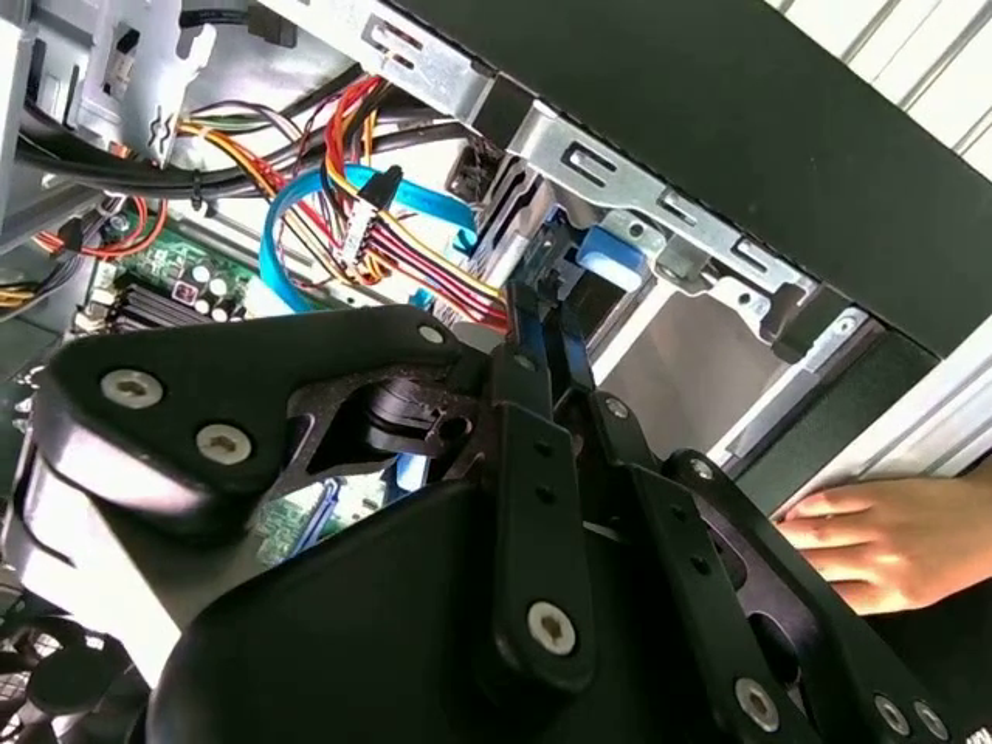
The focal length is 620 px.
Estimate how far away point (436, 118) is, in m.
0.218
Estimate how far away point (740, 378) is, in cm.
21.0
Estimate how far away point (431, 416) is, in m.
0.112
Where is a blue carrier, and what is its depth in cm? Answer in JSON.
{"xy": [613, 261], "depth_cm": 15.0}
